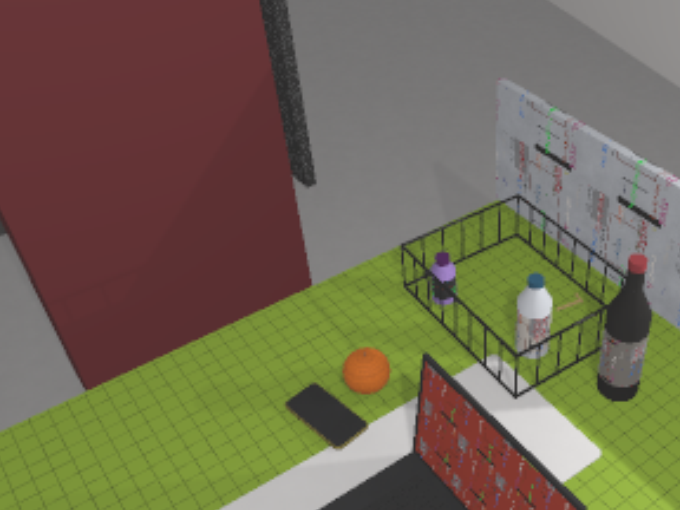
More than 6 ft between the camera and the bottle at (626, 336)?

no

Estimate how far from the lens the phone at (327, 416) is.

approx. 4.7 ft

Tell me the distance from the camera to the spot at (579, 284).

approx. 5.3 ft

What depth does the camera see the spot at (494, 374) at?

approx. 4.7 ft

